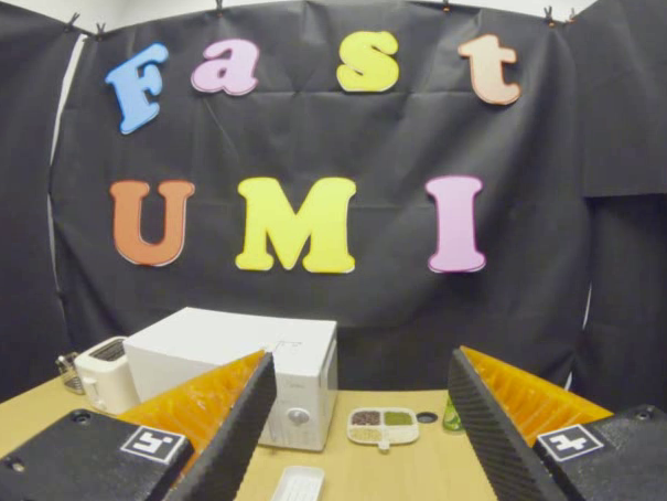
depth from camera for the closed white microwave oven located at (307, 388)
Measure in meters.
0.582 meters.

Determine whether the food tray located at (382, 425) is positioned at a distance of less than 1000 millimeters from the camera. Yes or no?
Yes.

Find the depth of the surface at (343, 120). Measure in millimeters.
970 millimeters.

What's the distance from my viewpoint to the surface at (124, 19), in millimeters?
1035 millimeters.

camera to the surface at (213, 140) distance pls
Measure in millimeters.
1009 millimeters.

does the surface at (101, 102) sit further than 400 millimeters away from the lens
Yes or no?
Yes.

